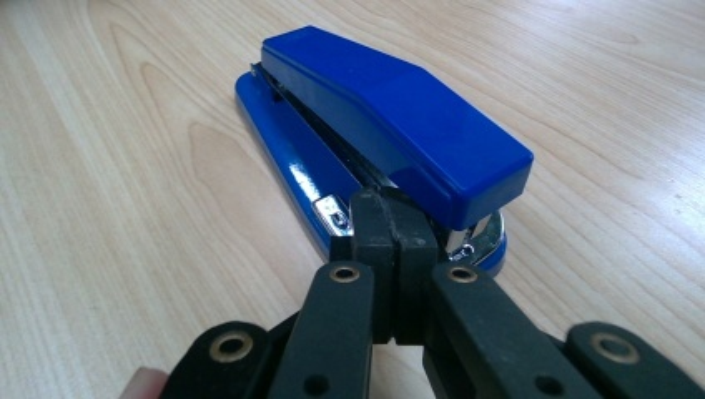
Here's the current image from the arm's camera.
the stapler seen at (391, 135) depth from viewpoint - 86mm
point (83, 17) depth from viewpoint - 220mm
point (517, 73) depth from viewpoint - 187mm
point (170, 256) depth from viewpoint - 130mm
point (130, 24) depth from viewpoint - 216mm
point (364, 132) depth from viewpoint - 95mm
